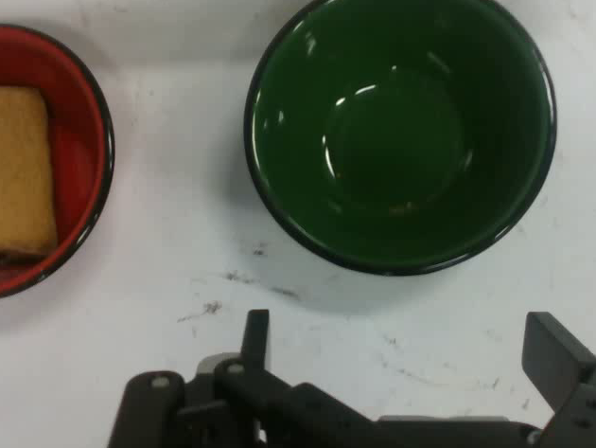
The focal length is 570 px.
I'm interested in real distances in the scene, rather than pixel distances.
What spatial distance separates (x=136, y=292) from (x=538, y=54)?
10.72 inches

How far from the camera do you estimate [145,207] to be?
1.232 ft

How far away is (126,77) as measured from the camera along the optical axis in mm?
385

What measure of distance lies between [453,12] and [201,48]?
0.163 metres

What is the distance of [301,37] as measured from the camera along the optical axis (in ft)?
1.007

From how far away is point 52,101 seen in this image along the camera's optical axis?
0.358 metres

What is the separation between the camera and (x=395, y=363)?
1.148 feet

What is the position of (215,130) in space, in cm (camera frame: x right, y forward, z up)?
(-5.4, 37.4, 6.1)

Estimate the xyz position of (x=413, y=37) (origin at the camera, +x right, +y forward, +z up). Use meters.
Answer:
(0.065, 0.321, 0.104)

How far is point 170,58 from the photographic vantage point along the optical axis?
381 mm

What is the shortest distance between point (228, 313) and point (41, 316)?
0.410 ft

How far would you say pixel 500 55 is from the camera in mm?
301

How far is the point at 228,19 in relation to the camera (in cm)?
37.6

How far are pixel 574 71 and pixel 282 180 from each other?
191mm

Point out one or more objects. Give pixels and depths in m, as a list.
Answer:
- green bowl (402, 130): 0.348 m
- red bowl (83, 168): 0.366 m
- bread (19, 168): 0.349 m
